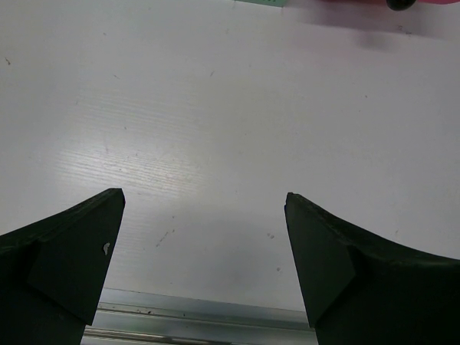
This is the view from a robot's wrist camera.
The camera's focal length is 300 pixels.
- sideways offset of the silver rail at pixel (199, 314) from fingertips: 1 centimeter left
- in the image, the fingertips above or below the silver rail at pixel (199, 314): above
